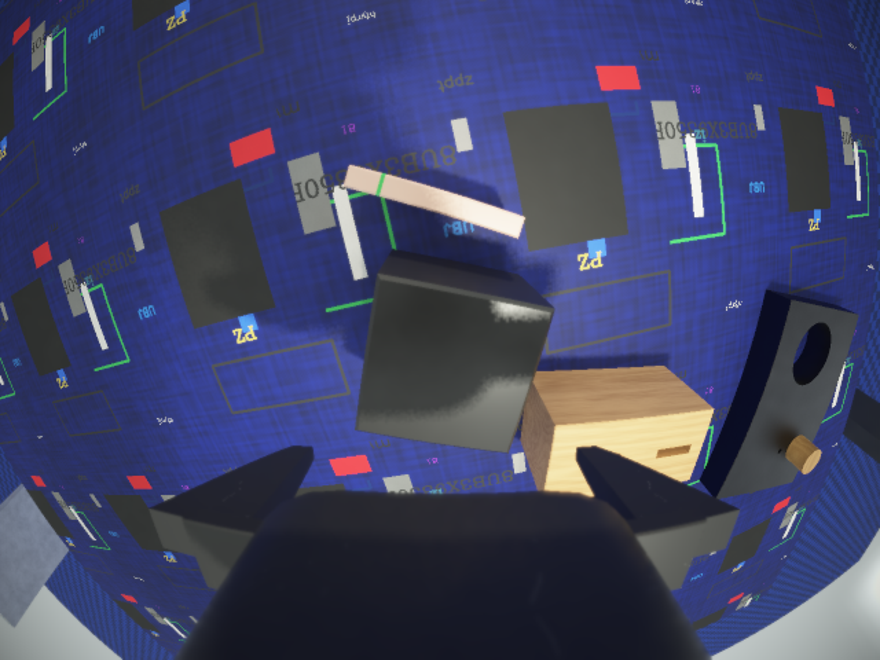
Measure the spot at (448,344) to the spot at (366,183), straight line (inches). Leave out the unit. 3
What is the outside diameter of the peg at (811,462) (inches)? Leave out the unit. 1
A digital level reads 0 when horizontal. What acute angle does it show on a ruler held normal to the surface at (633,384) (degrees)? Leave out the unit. 0
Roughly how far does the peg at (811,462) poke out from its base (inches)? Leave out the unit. 1
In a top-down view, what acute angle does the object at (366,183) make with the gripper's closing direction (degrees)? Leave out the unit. 17
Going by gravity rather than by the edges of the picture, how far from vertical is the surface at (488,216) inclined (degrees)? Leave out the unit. 90
